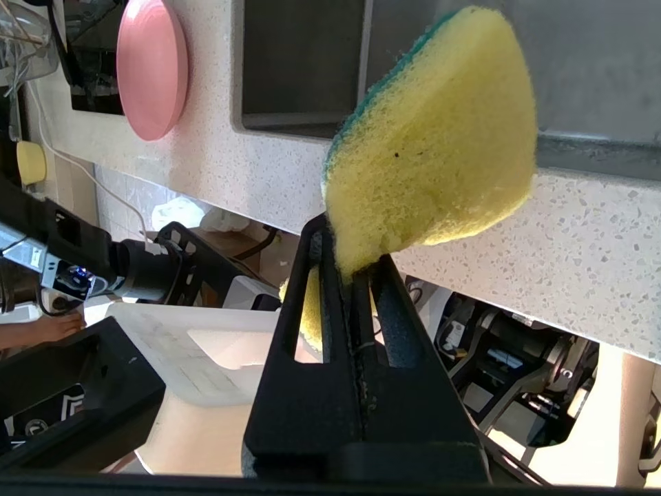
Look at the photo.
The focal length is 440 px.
Question: checking depth order, the surface at (170, 343) or the surface at (46, 34) nearer the camera?
[A] the surface at (46, 34)
[B] the surface at (170, 343)
Answer: [B]

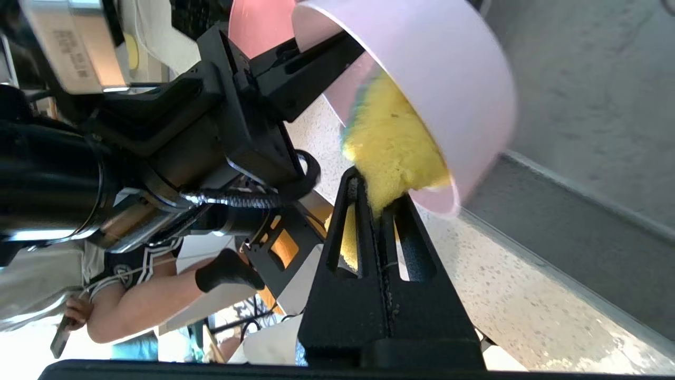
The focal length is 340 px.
Question: checking depth order, the surface at (223, 168) or the surface at (126, 290) nearer the camera?
[A] the surface at (126, 290)
[B] the surface at (223, 168)
Answer: [B]

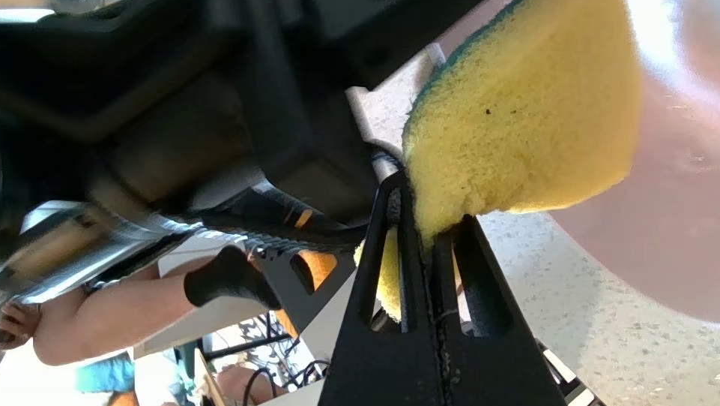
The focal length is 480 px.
Question: checking depth order, the surface at (123, 317) or the surface at (543, 243) nearer the camera?
[A] the surface at (543, 243)
[B] the surface at (123, 317)
Answer: [A]

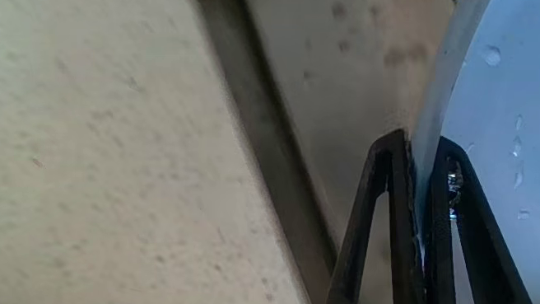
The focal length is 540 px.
Question: checking depth order, the surface at (329, 233) or the surface at (144, 135) nearer the camera?
[A] the surface at (144, 135)
[B] the surface at (329, 233)
Answer: [A]

